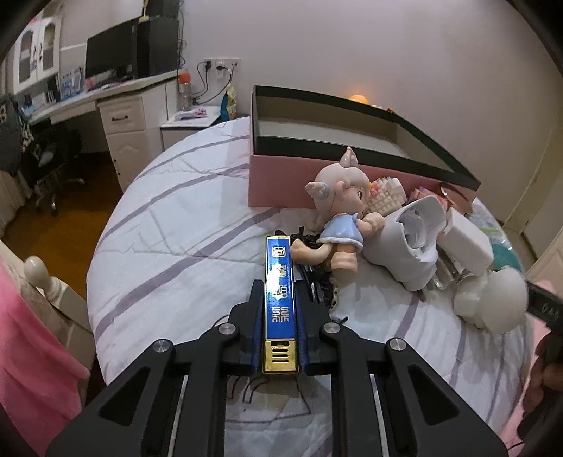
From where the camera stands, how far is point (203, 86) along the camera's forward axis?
1.124 m

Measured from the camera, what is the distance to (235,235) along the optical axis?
0.476ft

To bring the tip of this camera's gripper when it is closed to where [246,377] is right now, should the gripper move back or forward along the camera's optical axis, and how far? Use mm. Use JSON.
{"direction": "back", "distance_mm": 46}

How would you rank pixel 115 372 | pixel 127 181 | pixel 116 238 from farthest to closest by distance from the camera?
pixel 127 181 > pixel 116 238 > pixel 115 372

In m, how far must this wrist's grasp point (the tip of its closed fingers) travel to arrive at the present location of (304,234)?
0.046

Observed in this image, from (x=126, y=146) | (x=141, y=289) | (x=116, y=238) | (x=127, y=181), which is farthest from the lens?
(x=127, y=181)

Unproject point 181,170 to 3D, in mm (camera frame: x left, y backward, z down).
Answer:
(93, -193, -60)

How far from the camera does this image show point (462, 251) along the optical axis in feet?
0.374

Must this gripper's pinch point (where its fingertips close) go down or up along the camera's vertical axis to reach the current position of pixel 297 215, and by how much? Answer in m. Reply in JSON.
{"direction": "up", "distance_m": 0.047}

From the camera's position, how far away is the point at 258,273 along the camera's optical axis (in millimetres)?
127

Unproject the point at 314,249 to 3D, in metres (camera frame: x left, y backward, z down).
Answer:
(-0.020, -0.116, 0.010)

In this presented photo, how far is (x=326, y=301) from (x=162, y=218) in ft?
0.412

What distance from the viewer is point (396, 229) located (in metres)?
0.114

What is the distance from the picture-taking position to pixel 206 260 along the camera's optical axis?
0.127 meters

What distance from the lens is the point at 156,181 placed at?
0.177 meters

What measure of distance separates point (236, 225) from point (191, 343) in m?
0.094

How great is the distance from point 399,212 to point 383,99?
1482mm

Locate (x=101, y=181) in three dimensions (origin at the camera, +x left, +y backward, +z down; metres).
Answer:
(1.364, -1.246, -0.389)

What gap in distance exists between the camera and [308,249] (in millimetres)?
116

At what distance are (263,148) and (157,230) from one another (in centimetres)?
9.4

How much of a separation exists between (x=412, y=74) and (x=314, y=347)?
5.470 ft

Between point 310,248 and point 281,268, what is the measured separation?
0.023 meters

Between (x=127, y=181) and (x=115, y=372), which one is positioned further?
(x=127, y=181)

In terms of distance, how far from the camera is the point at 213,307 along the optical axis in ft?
0.351

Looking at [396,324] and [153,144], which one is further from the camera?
[153,144]

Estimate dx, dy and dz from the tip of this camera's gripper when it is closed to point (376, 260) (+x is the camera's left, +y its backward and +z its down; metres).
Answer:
(-0.067, -0.004, -0.015)

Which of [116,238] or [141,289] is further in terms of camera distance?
[116,238]
